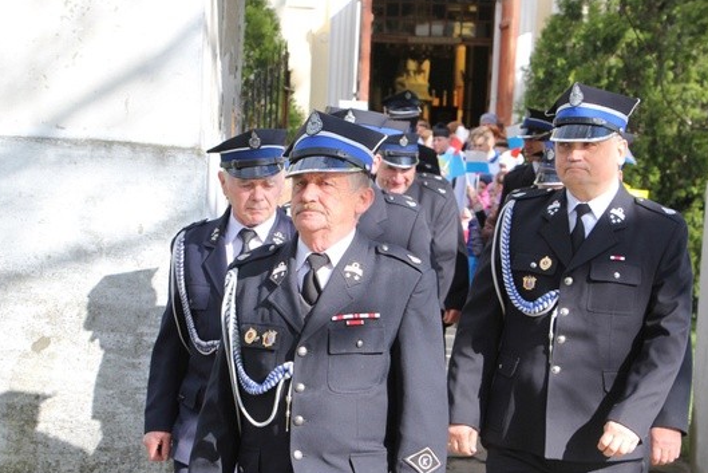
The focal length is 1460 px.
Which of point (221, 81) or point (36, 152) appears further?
point (221, 81)

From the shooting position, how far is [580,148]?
521 cm

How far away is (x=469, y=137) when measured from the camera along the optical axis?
18062 millimetres

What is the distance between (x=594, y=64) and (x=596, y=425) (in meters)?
10.4

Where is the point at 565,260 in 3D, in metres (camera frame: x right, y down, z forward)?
(0.75, 0.09, 5.20)

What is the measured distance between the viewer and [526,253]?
5.30 meters

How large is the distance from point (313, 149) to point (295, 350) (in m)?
0.59

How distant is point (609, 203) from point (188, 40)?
252 cm

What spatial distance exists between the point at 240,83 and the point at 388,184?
4.38 m

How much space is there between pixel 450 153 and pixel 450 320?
299 inches

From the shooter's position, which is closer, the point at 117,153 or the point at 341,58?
the point at 117,153

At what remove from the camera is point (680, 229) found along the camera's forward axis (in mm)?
5250

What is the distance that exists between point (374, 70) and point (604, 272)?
17.7 m

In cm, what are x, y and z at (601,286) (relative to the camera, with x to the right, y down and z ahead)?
(86, 17, 514)

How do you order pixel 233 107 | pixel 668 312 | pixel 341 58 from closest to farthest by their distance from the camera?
pixel 668 312 → pixel 233 107 → pixel 341 58

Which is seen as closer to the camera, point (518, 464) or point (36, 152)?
point (518, 464)

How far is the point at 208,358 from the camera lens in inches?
217

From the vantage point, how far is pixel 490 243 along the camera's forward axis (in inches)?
218

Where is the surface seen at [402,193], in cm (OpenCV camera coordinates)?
(26, -23, 791)

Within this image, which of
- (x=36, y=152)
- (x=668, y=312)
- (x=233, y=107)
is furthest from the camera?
(x=233, y=107)

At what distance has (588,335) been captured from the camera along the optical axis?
16.8 feet

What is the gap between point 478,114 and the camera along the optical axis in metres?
22.5

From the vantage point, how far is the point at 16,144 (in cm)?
687
